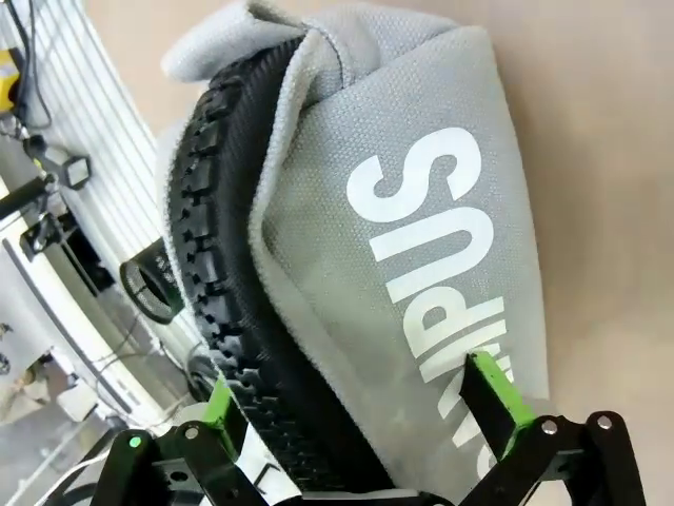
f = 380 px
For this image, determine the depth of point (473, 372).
Roughly 11.3 cm
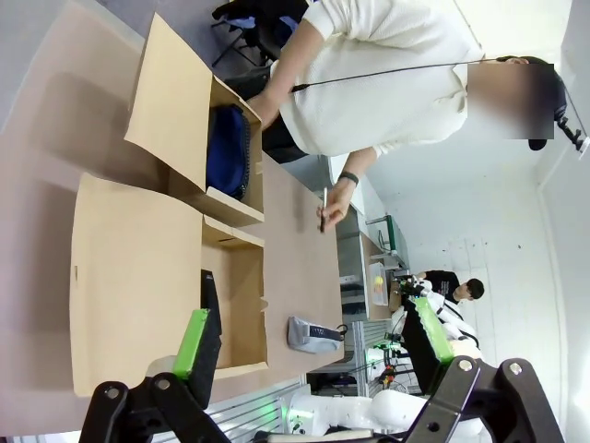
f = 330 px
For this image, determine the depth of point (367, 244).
Roughly 216.6 cm
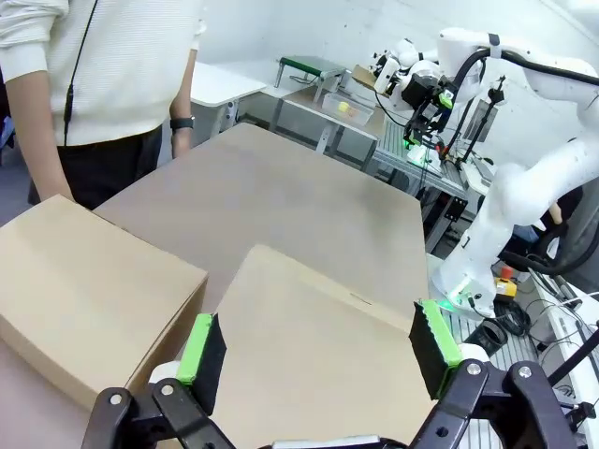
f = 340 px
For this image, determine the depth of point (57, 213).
Roughly 35.4 cm
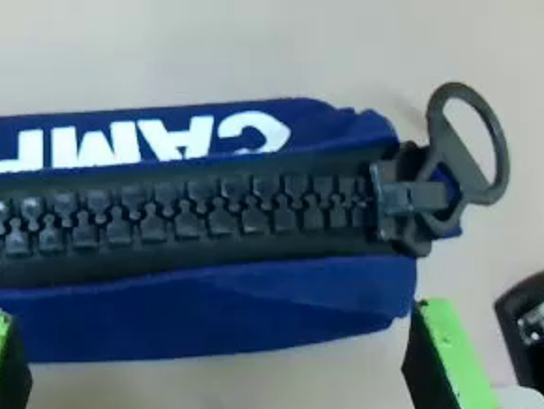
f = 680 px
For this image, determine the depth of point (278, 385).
Roughly 25.3 cm
